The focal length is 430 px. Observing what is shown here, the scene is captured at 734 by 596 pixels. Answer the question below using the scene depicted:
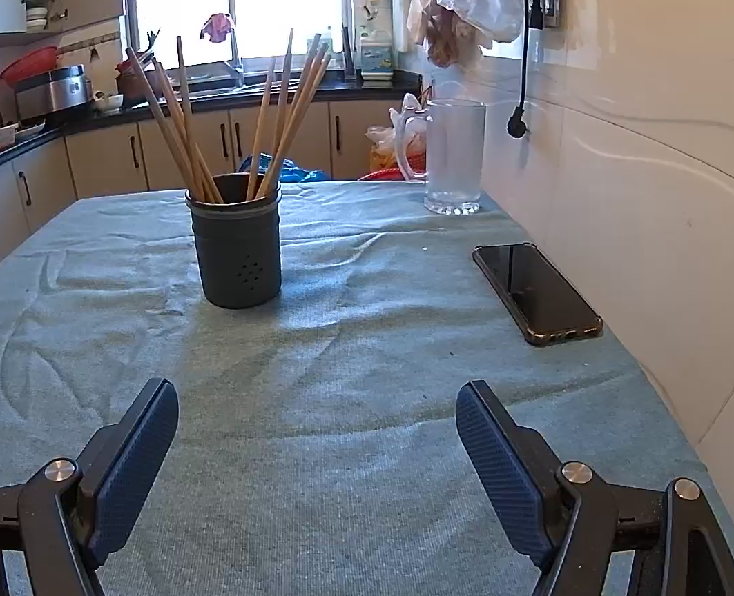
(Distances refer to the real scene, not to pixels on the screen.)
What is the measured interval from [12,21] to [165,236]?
1700 millimetres

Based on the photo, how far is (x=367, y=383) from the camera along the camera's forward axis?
29.1 centimetres

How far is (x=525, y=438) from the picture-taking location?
90 mm

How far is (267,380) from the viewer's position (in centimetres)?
28.8

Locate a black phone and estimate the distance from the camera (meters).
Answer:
(535, 292), 0.381 meters

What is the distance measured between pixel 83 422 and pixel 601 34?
0.710 metres

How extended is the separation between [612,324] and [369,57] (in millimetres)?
1633

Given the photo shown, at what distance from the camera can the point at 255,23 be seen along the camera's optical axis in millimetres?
1708

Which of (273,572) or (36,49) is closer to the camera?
(273,572)

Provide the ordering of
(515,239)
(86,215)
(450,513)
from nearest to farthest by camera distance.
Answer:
(450,513) < (515,239) < (86,215)

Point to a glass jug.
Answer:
(452,156)

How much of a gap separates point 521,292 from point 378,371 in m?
0.168

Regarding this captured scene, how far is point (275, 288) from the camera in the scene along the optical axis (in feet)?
1.243

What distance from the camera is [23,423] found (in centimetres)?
22.1

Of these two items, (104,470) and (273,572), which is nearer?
(104,470)

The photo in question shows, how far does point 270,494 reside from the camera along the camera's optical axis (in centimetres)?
21.0

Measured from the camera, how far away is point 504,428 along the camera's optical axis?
95mm

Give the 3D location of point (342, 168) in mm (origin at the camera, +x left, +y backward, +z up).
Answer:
(85, -1535, 482)

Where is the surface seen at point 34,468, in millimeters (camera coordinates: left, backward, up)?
(207, -193, -115)
